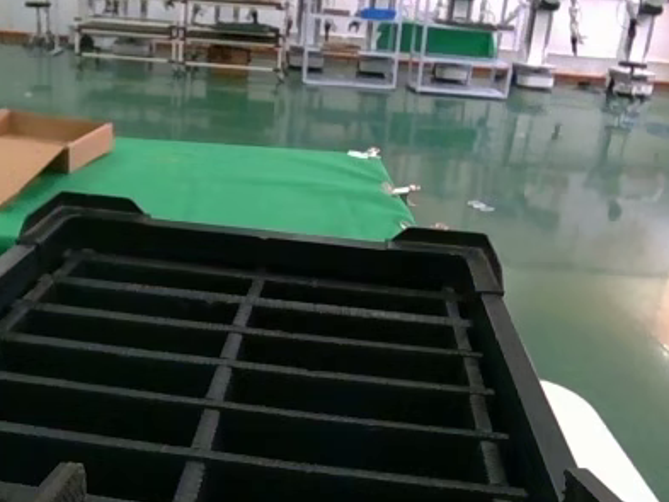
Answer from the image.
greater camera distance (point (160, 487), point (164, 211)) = point (164, 211)
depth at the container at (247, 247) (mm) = 513
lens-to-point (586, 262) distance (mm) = 3490
